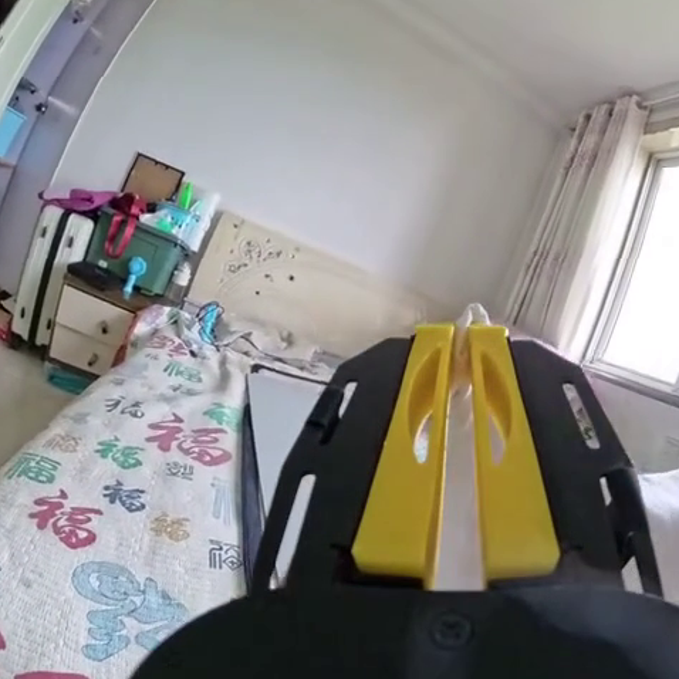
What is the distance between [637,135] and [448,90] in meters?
2.056

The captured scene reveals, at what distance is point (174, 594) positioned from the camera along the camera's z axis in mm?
779

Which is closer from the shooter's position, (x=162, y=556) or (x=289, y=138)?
(x=162, y=556)

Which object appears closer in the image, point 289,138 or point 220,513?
point 220,513

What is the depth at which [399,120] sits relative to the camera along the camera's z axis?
362.0cm

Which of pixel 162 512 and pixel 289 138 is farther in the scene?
pixel 289 138

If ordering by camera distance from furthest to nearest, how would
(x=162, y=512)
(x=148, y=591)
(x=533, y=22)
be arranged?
(x=533, y=22)
(x=162, y=512)
(x=148, y=591)

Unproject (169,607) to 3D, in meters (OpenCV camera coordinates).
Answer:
(-0.403, 0.560, 0.737)

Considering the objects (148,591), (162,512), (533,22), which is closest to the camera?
(148,591)

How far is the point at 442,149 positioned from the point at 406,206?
0.745 meters

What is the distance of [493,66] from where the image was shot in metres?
3.586

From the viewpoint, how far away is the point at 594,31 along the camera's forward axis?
244.6 centimetres

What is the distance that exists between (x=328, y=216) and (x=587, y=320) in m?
2.607

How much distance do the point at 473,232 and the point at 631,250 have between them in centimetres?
166.6

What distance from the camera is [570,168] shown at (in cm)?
346.9

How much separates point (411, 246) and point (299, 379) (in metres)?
1.857

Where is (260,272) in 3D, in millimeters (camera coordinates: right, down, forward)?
(-726, -592, 3621)

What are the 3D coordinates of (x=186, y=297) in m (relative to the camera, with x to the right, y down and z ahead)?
(-1.344, -0.342, 3.439)

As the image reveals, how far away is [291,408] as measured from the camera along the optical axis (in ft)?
7.372

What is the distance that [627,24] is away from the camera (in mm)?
2146

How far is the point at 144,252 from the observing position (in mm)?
3047

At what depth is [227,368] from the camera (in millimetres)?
2539

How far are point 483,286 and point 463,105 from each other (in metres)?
2.021
